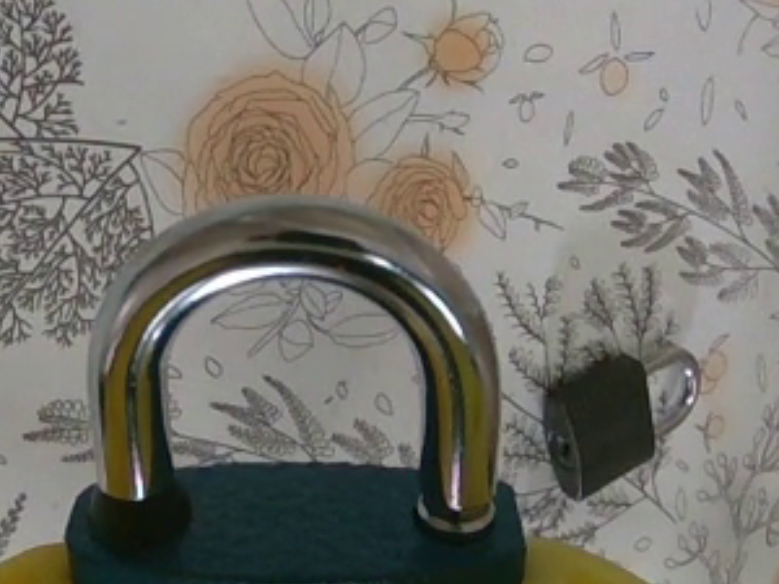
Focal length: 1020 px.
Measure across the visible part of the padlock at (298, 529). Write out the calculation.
Actual size: about 3.9 cm
Edge pixels: (68, 529), (520, 529)
Size in the image = 520 - 68 = 452 px
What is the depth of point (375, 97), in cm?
22.9
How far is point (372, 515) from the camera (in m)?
0.09
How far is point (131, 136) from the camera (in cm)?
20.6
